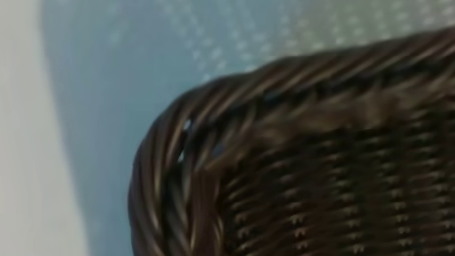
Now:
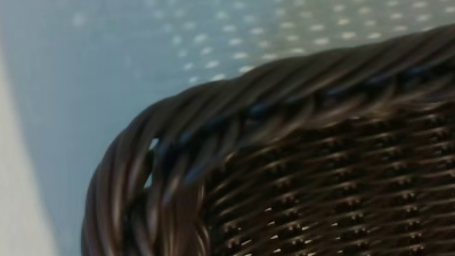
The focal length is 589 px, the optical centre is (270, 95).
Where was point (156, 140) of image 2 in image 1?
[189, 120]
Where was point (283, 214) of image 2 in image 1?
[287, 207]
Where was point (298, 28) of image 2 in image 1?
[301, 45]
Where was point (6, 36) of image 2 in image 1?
[51, 47]
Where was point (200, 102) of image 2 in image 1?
[225, 90]
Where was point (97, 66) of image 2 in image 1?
[127, 75]
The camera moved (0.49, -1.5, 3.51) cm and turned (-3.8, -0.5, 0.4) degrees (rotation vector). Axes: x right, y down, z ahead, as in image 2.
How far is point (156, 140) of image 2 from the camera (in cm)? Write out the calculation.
In image 1: (189, 120)
Lens distortion: small
With the camera's turn undone = (189, 120) rotated by (3.8, 0.5, -0.4) degrees = (194, 81)
Parallax in y = 81 - 140 = -59 px
Pixels from centre = 81 - 95 = -14 px
Depth = (focal length * move down - pixels from centre * move ahead) / parallax = (589 * (-1.5) - (-14) * 3.51) / (-59) = (-883.5 - (-49.14)) / (-59) = -834.36 / (-59) = 14.1 cm
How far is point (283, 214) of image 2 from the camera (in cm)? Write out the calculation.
In image 1: (287, 207)
Lens distortion: small
With the camera's turn undone = (287, 207) rotated by (3.8, 0.5, -0.4) degrees = (293, 167)
Parallax in y = 167 - 214 = -47 px
Pixels from centre = 167 - 95 = 72 px
Depth = (focal length * move down - pixels from centre * move ahead) / parallax = (589 * (-1.5) - 72 * 3.51) / (-47) = (-883.5 - 252.72) / (-47) = -1136.22 / (-47) = 24.2 cm
